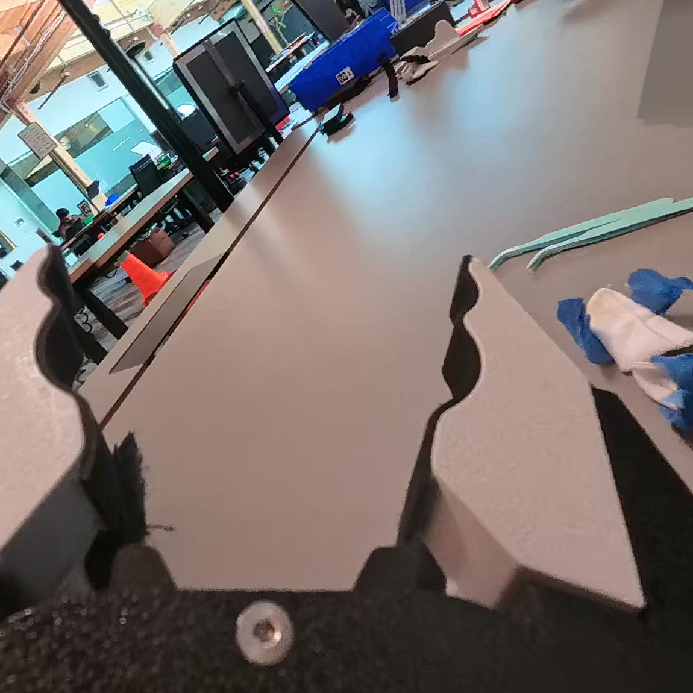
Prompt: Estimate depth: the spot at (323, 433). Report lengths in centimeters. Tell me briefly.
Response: From where the picture was taken, the spot at (323, 433) is about 31.3 cm away.

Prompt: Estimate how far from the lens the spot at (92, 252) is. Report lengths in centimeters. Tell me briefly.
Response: The spot at (92, 252) lies at roughly 212.0 cm from the camera.

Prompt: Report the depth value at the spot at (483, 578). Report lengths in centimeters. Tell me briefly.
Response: Along the camera's viewing axis, the spot at (483, 578) is 7.2 cm out.

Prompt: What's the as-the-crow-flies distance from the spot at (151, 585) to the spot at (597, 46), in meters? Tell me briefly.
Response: The real-world distance between the spot at (151, 585) and the spot at (597, 46) is approximately 0.645 m.

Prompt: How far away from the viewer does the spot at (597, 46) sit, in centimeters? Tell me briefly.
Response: The depth of the spot at (597, 46) is 52.9 cm.

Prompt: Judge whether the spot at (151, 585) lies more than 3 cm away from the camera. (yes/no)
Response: Yes

